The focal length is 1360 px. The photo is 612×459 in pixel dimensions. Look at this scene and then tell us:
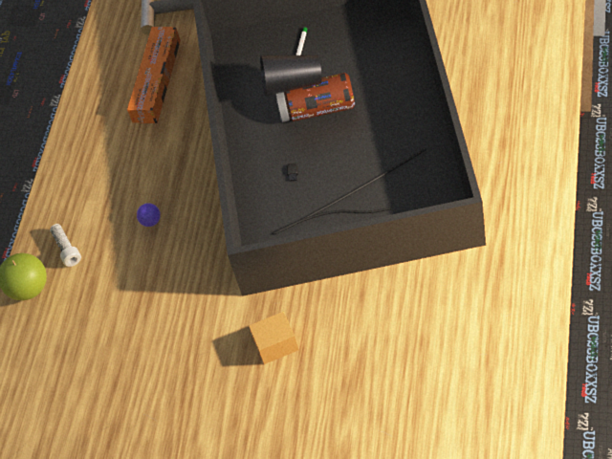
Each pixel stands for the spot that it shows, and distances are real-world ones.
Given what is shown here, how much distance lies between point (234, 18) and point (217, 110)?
26.2 cm

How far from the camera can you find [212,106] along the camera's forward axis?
7.483 ft

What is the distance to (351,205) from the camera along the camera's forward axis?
7.435ft

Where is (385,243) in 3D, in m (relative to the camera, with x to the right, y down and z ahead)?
(0.125, 0.022, 2.138)

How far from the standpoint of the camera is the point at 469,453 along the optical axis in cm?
198.2

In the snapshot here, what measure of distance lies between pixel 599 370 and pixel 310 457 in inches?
46.50

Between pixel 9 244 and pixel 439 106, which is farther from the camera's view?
pixel 9 244

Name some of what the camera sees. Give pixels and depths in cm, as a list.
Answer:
- cup [289, 73]: 229.7 cm
- block [273, 338]: 209.2 cm

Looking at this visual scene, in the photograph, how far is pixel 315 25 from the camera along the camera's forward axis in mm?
2513

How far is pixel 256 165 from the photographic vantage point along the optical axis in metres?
2.345

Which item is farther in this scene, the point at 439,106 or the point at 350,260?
the point at 439,106

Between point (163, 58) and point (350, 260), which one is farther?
point (163, 58)

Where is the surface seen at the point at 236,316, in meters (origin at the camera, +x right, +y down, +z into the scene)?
(-0.111, 0.140, 2.178)

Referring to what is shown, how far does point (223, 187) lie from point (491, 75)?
1.775 ft

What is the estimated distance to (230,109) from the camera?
95.54 inches

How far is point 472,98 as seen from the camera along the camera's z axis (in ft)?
7.744

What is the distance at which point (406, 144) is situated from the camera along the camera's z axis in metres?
2.321

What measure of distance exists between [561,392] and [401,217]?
35.6cm
